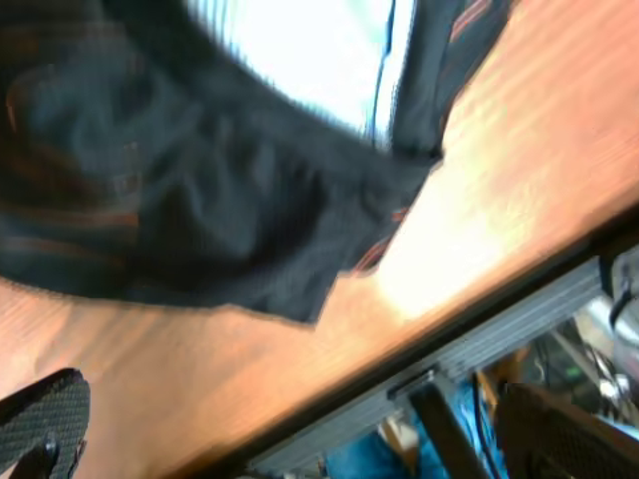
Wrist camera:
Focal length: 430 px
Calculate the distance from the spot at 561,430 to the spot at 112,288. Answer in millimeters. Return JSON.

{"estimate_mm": 175}

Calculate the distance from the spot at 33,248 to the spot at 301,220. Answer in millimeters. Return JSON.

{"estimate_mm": 109}

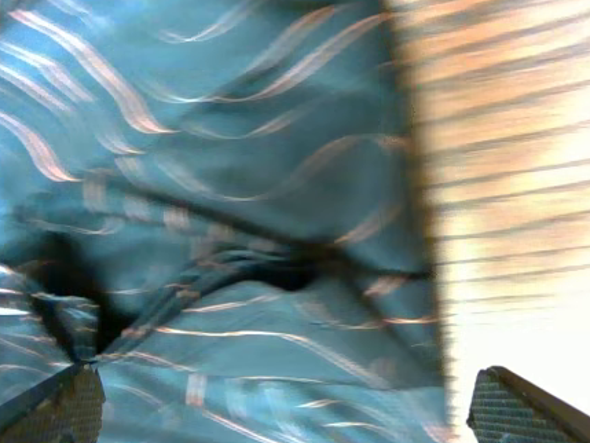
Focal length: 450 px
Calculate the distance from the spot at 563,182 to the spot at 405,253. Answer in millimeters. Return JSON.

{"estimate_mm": 52}

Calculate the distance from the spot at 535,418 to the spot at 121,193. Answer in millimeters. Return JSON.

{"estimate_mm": 148}

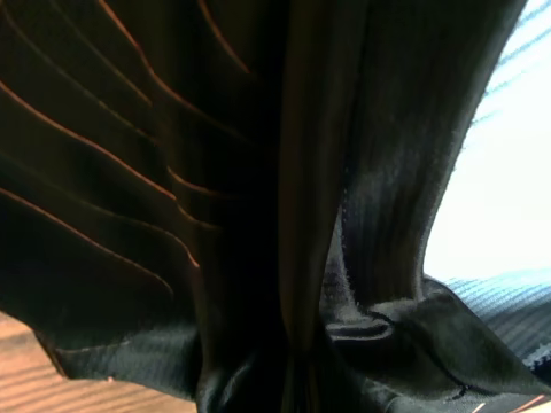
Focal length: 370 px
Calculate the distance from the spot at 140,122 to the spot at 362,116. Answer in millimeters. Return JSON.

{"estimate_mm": 45}

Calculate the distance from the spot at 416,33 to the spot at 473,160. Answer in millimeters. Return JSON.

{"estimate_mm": 40}

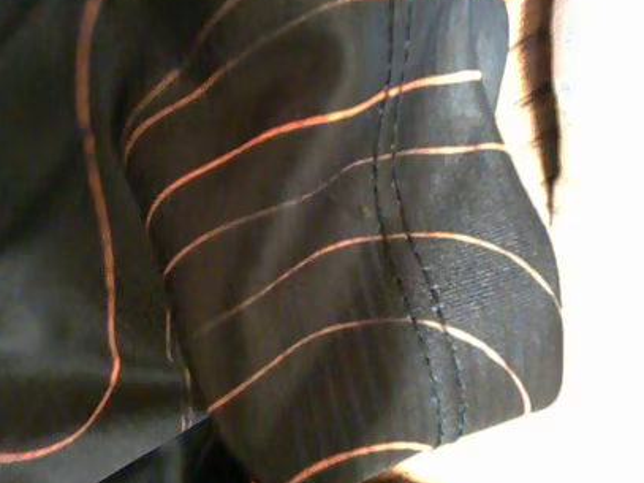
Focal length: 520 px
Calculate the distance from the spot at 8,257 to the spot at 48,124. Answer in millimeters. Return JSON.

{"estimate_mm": 27}

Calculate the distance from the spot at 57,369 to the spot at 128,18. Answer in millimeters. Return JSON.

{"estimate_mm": 71}

